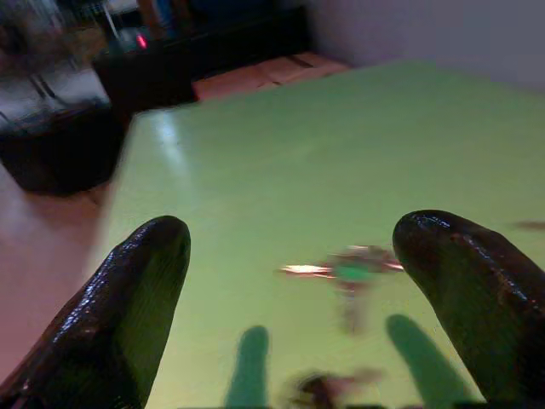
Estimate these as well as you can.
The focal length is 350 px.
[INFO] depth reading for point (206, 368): 7 inches
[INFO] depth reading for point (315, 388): 6 inches
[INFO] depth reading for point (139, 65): 33 inches
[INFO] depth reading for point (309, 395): 6 inches
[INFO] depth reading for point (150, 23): 44 inches
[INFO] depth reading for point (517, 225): 9 inches
